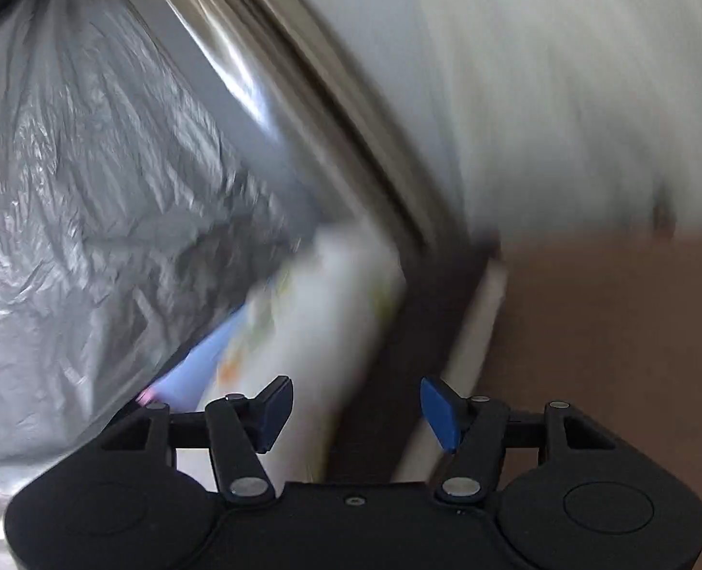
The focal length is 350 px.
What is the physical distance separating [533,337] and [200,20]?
3.538 ft

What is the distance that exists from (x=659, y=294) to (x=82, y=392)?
903mm

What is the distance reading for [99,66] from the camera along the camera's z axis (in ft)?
2.10

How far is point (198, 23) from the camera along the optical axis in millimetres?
736

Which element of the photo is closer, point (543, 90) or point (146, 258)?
point (543, 90)

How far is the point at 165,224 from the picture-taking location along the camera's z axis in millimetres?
737

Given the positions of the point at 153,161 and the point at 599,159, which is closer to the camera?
the point at 599,159

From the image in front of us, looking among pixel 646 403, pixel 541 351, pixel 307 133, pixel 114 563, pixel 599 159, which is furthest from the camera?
pixel 307 133

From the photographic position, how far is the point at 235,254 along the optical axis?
2.796 feet

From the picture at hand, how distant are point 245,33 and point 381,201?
2.053 ft

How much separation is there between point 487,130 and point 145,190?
0.73 m

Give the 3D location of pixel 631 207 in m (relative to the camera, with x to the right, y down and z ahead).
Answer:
(0.415, -0.120, 0.400)

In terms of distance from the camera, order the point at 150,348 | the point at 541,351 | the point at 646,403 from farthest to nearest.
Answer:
the point at 150,348, the point at 541,351, the point at 646,403

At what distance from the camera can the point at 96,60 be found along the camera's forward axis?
0.63 metres

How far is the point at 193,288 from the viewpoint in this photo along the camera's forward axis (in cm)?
75.5

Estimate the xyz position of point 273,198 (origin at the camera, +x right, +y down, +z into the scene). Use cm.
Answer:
(-21.1, -23.7, 93.6)

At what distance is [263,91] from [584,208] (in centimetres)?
76.9

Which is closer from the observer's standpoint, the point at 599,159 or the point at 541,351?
the point at 541,351

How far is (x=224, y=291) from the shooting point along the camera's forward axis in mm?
815

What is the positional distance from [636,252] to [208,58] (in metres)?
1.04

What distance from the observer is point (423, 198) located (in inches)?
41.31

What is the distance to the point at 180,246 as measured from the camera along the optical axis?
2.450 feet

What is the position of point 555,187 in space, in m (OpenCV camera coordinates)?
(0.322, -0.158, 0.484)
